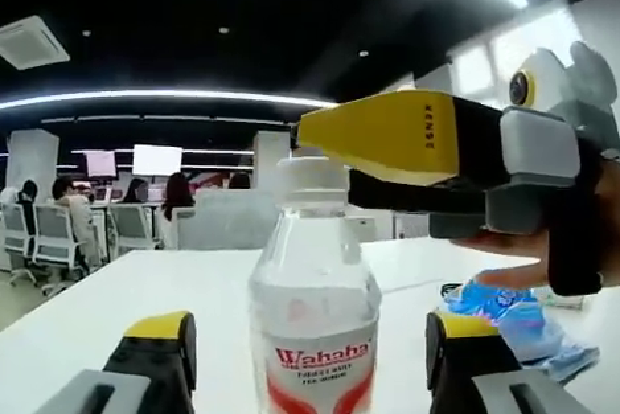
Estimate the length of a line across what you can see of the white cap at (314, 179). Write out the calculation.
Physical span ≈ 2.7 cm
Edge pixels: (280, 179), (348, 179)
Span in pixels = 348 - 280 = 68 px
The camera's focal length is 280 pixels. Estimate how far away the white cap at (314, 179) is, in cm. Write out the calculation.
Depth = focal length · physical span / span in pixels = 280 · 2.7 / 68 = 11.1 cm
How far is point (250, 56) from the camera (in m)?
3.762
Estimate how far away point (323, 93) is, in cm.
499.4
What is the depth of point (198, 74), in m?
4.050
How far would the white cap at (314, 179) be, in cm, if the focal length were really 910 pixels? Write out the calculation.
Depth = focal length · physical span / span in pixels = 910 · 2.7 / 68 = 36.1 cm
